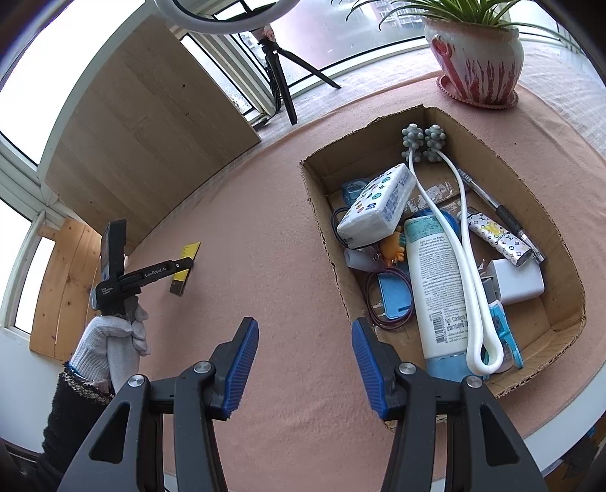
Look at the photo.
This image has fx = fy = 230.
Prompt: Measure how far the white bottle at (436,284) and the tissue pack at (379,204) are from each other.
Response: 70 mm

Prompt: What's nearer the camera in this picture, the tissue pack at (379,204) or the cardboard box at (383,125)?
Response: the tissue pack

Prompt: Any idea how far the cardboard box at (383,125) is from the point at (434,314)?
Response: 195 mm

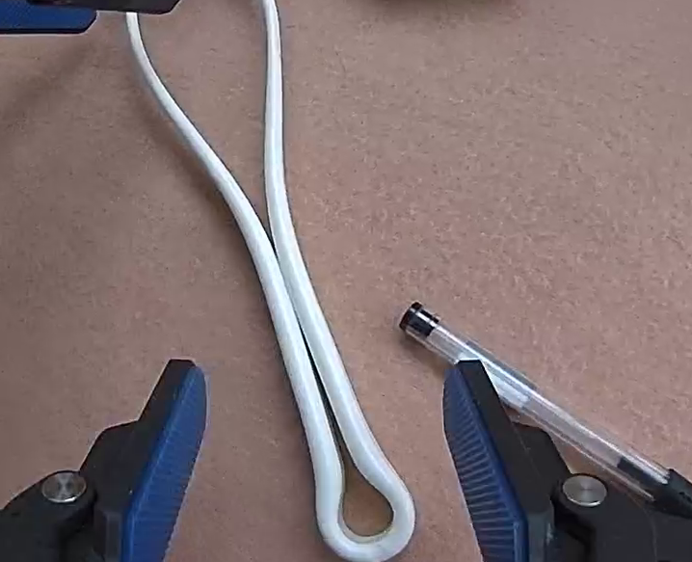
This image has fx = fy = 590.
Prompt: Measure how far the white massager at (367,549) and the point at (456,255) are from each other.
Response: 81 mm

Prompt: What's nearer the camera in this picture, the white massager at (367,549) or the point at (390,286)?
Response: the white massager at (367,549)

Prompt: Any idea how far the point at (390,286) is from the point at (96,97)?
Response: 127 mm

